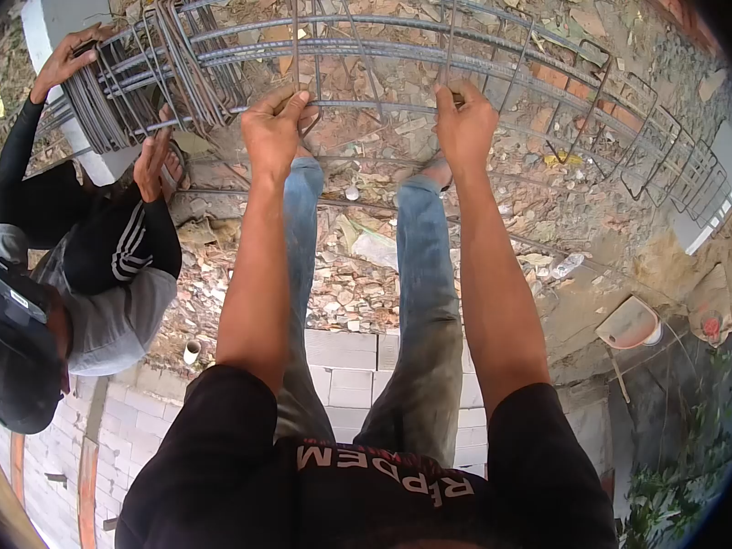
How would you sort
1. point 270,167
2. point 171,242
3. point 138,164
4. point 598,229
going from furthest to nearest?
1. point 598,229
2. point 171,242
3. point 138,164
4. point 270,167

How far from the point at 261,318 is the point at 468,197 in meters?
0.279

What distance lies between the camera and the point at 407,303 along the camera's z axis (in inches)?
22.11

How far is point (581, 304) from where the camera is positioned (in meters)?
1.163

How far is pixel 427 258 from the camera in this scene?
1.933 feet

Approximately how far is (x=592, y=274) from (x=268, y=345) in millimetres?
1364

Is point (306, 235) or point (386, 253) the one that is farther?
point (386, 253)

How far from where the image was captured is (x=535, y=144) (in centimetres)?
60.8

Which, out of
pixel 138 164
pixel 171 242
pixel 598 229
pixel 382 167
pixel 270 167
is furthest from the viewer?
pixel 598 229

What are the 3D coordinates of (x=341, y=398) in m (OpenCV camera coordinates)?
(-0.107, 0.579, 1.220)

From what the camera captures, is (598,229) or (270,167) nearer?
(270,167)

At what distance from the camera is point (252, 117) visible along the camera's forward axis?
28.3cm

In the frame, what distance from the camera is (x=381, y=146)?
26.07 inches

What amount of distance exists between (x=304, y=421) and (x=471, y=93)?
20.58 inches

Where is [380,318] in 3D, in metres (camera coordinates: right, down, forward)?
(0.068, 0.208, 1.334)

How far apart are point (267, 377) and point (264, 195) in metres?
0.212

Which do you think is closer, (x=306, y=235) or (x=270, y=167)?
(x=270, y=167)

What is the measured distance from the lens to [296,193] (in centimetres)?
57.5

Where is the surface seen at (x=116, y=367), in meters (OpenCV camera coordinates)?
(-0.482, 0.186, 0.363)

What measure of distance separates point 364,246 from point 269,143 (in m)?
0.691

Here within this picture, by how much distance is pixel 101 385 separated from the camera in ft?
5.880

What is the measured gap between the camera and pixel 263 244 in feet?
0.987

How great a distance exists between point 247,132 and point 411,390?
1.487 feet
